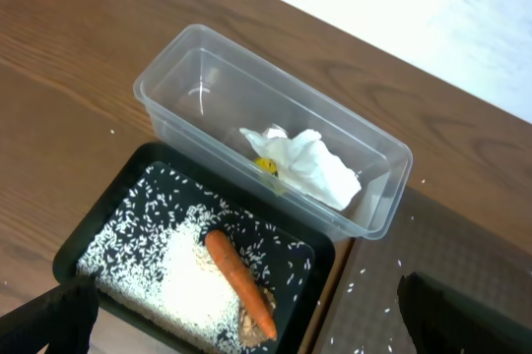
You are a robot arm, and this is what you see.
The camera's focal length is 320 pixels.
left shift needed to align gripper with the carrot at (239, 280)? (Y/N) Y
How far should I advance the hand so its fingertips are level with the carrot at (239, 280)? Roughly 8 inches ahead of the tips.
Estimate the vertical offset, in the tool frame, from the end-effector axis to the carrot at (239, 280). You'd move 7 inches down.
